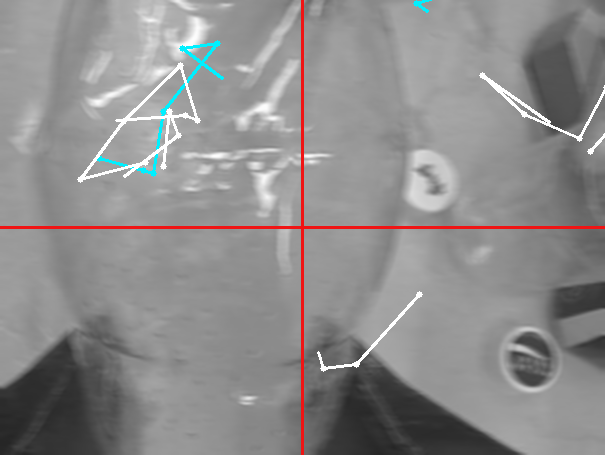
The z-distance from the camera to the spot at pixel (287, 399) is 3.6 in.
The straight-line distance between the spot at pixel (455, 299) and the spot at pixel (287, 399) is 10.8 in.
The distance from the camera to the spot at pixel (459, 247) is 14.0 in.
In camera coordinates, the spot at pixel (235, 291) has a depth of 3.5 in.
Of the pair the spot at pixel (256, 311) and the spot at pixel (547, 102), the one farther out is the spot at pixel (547, 102).
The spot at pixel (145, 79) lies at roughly 3.5 in from the camera.
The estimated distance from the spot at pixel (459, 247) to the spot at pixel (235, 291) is 10.9 in.
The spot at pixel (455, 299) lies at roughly 14.0 in from the camera.
